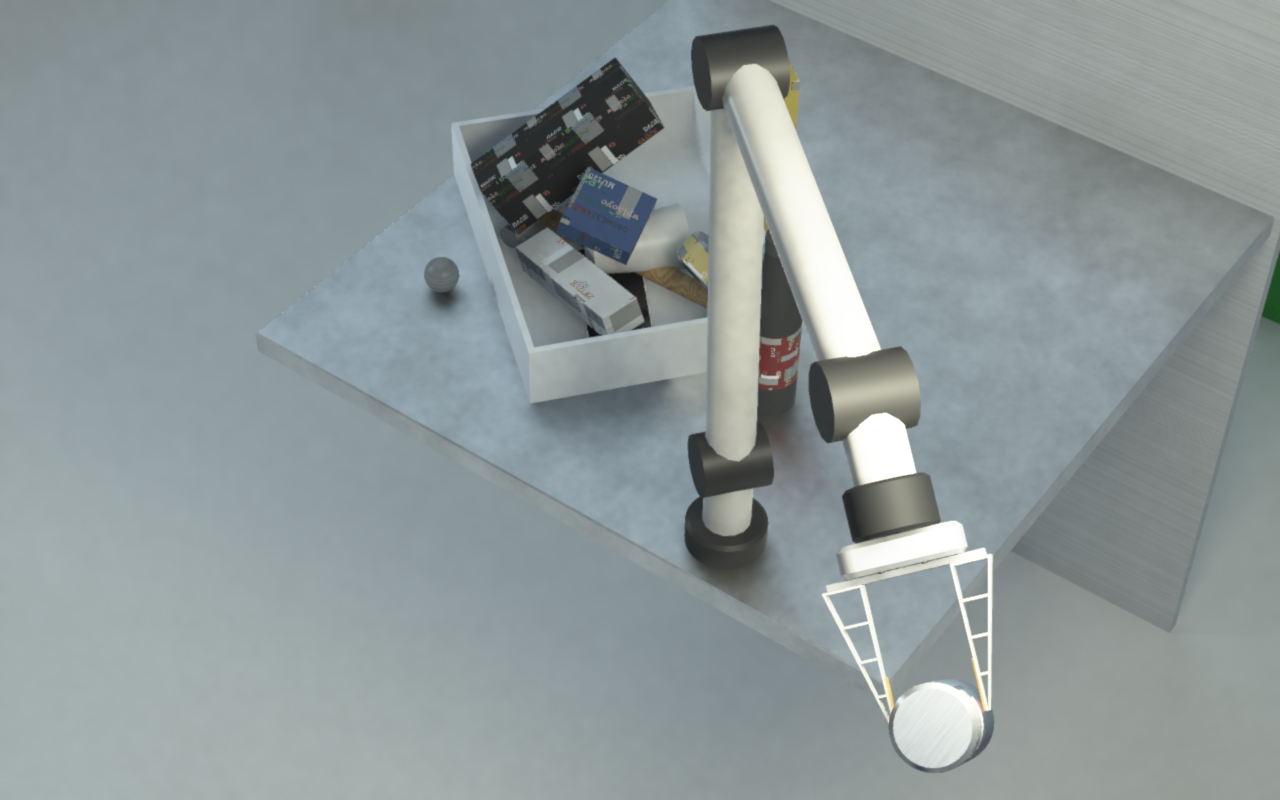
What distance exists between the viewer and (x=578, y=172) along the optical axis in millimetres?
2666

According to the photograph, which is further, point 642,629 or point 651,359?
point 642,629

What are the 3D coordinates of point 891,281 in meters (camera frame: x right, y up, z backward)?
(0.287, 0.135, -2.687)

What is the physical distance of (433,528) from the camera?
3430mm

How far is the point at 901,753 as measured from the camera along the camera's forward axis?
1.73m

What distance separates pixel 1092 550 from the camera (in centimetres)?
330.9

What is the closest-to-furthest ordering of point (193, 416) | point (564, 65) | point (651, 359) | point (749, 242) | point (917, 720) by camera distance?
point (917, 720) < point (749, 242) < point (651, 359) < point (193, 416) < point (564, 65)

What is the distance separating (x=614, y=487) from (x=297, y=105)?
186.4 cm

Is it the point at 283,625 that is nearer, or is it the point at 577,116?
the point at 577,116

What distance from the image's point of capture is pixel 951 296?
2670mm

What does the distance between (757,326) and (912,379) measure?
1.352 feet

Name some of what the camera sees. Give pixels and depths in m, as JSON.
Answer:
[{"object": "box", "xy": [606, 216], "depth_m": 2.611}]

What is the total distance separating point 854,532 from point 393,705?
1.52 metres

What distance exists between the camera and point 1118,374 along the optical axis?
2585 mm

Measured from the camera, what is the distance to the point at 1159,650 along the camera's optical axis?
3.29 metres

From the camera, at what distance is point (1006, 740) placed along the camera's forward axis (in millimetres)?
3177

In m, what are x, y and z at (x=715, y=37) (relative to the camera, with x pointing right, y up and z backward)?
(0.064, 0.308, -2.004)

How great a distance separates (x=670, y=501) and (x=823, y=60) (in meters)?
0.78
